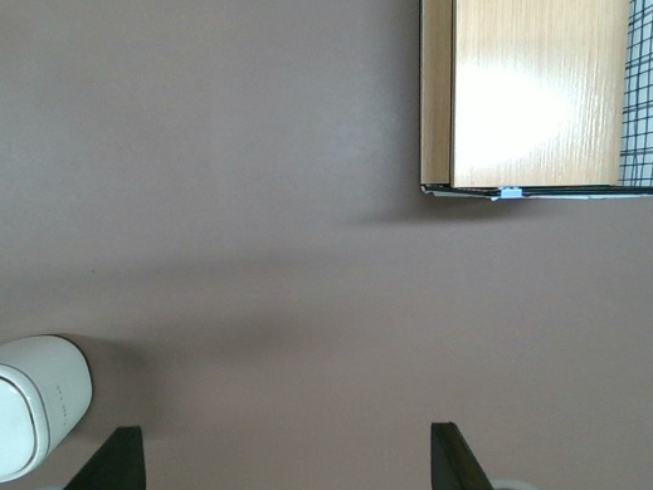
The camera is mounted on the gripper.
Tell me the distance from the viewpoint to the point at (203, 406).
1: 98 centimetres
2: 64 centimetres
2
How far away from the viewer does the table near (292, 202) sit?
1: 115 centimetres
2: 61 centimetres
2
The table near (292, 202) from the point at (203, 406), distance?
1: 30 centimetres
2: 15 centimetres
1
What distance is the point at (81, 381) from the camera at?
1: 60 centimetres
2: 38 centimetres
1
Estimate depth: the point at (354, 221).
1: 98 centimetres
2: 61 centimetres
2
